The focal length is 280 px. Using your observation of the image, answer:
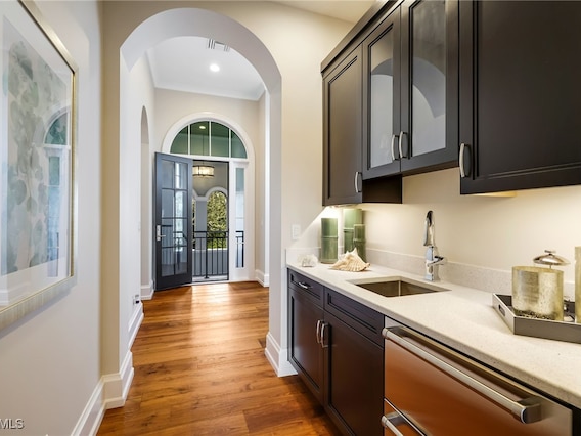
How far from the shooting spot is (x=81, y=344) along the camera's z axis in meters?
1.50

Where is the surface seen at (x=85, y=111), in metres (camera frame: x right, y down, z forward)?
(-1.13, -0.59, 1.53)

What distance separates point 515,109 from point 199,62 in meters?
4.12

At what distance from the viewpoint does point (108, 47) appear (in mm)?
1870

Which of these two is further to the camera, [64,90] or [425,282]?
[425,282]

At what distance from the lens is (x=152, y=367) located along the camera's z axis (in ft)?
7.59

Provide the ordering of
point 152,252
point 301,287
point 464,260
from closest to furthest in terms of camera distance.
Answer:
point 464,260
point 301,287
point 152,252

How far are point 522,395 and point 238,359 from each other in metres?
2.18

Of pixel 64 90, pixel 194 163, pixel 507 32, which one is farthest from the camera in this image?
pixel 194 163

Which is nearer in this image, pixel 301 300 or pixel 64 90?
pixel 64 90

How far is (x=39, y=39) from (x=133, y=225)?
2277mm

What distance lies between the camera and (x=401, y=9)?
61.2 inches

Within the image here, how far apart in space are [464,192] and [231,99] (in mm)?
4785

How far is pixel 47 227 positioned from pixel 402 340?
1428 mm

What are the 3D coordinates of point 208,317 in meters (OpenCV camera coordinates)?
(-1.01, 1.21, 3.44)

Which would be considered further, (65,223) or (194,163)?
(194,163)

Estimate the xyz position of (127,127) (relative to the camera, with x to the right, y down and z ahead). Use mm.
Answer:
(-1307, -724, 2227)

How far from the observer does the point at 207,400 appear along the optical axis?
1.92 metres

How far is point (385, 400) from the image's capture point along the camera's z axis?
116cm

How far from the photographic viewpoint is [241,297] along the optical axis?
4.30 m

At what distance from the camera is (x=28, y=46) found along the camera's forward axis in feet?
3.11

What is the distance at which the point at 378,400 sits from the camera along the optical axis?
3.96ft

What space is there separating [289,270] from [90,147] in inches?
60.8
